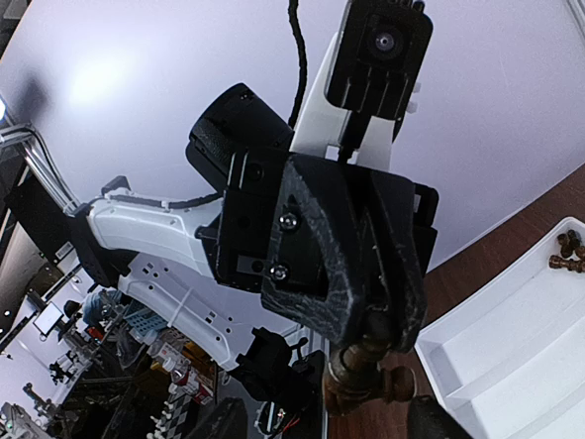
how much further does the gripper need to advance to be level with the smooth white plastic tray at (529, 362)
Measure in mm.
Still 159 millimeters.
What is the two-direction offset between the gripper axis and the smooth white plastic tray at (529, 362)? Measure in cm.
The gripper should go 22.5 centimeters right and 16.1 centimeters down.
